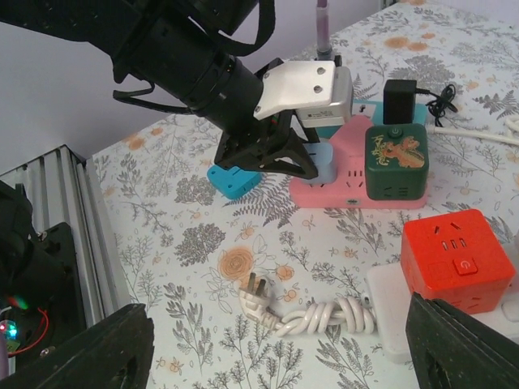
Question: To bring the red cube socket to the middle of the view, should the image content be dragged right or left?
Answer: left

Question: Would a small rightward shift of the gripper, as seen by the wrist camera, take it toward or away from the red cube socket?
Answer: toward

